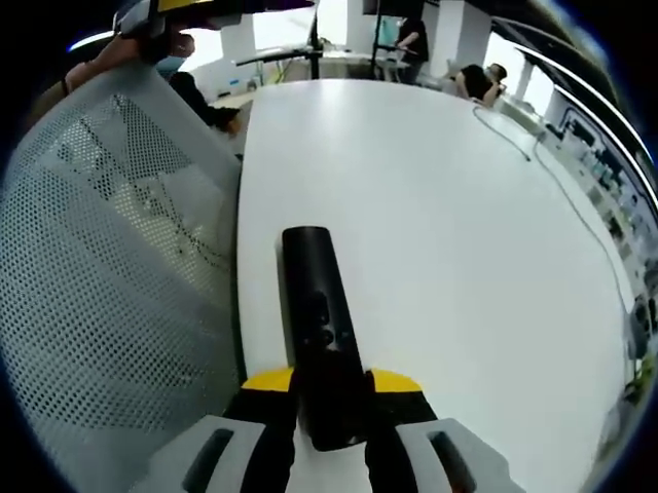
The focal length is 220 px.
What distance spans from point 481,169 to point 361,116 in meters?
0.22

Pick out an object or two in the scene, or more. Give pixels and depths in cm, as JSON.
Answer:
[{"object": "black remote control", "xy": [320, 329], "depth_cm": 11.6}, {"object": "white table", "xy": [443, 205], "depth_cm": 20.3}]

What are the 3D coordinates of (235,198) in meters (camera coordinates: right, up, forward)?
(-0.106, 0.074, 0.223)

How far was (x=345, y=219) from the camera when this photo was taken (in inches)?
7.38

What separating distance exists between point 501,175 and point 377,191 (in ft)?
0.84

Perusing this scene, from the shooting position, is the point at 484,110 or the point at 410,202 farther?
the point at 484,110

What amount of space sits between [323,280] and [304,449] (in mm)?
110

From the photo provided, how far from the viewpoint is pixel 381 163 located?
0.773 ft

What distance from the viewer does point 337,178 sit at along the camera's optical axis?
0.22m

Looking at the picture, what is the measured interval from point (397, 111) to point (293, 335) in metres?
0.45

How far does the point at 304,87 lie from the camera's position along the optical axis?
439 mm

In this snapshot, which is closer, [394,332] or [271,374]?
[271,374]

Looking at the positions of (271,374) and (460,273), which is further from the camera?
(460,273)

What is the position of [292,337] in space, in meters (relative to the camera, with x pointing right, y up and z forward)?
(-0.022, -0.044, 0.124)

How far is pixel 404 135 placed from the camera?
285mm

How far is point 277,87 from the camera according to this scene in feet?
1.49

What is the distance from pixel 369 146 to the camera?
0.26m

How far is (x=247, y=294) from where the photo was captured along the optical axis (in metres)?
0.15
